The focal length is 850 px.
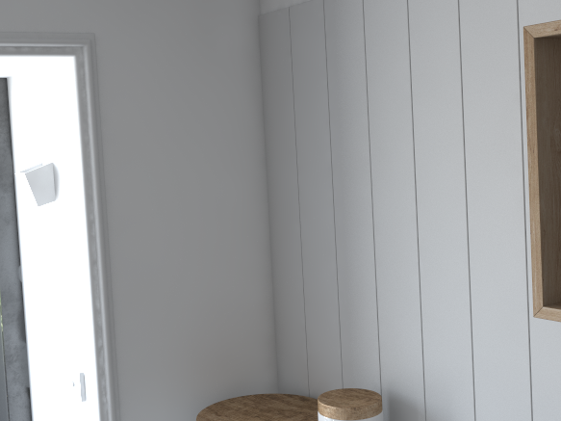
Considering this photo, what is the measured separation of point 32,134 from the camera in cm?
246

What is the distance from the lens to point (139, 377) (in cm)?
226

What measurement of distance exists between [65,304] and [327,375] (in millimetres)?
748

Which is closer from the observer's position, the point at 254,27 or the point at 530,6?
the point at 530,6

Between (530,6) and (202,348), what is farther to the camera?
(202,348)

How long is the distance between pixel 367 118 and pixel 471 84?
1.12 feet

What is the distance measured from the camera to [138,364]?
2262mm

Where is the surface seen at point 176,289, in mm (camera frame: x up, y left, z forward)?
(-216, 285, 2319)

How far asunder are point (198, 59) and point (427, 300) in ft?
2.99

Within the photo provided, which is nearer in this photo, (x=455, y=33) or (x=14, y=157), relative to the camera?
(x=455, y=33)

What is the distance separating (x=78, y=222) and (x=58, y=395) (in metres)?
0.58

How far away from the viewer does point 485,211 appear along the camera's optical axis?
5.93 ft

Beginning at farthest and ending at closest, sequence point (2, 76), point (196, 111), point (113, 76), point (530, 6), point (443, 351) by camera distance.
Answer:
point (2, 76) → point (196, 111) → point (113, 76) → point (443, 351) → point (530, 6)

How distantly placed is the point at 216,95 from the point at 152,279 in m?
0.54

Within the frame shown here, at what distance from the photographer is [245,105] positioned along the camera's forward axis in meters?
2.42

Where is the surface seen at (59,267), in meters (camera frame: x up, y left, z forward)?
(-0.16, 0.62, 2.37)

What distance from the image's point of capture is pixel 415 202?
1.98 m

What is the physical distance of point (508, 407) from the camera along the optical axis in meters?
1.81

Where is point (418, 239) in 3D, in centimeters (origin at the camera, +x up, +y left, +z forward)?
(-7, -32, 198)

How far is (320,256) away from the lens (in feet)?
7.52

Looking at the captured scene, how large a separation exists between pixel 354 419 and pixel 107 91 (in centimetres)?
102

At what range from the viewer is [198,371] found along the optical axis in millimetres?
2369

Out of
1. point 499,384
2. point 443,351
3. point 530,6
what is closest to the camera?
point 530,6
